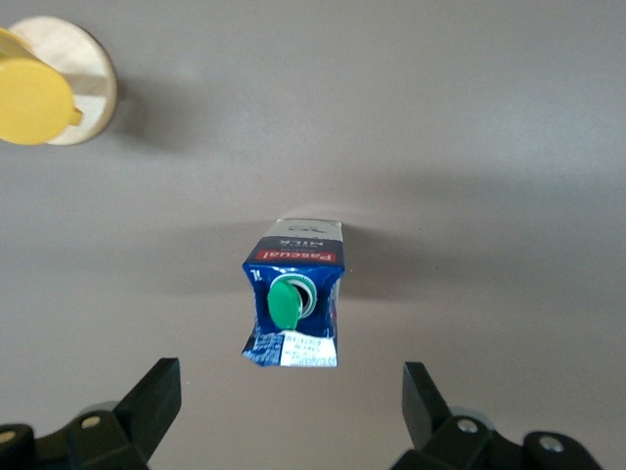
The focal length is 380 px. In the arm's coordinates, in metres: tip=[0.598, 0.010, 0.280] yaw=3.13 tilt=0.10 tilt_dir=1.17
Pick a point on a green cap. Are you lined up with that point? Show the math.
Green cap: pixel (284, 298)
Where the gripper would land: (306, 306)
Gap right in the picture: about -0.013 m
Gap up in the picture: about 0.009 m
Picture right, in the arm's axes = (cos(yaw), sin(yaw)) = (cos(3.13), sin(3.13)) = (-1.000, 0.012)
Picture up, in the arm's axes = (-sin(yaw), cos(yaw)) = (-0.012, -1.000)
Move = gap right * picture right + gap up * picture up = -0.013 * (-1.000, 0.012) + 0.009 * (-0.012, -1.000) = (0.013, -0.009) m
Goal = tip + move = (0.598, 0.010) + (0.013, -0.009) = (0.611, 0.001) m
Length of the move = sqrt(0.013^2 + (-0.009)^2) = 0.016 m
Lined up (within 0.02 m)? 0.016 < 0.02, so yes
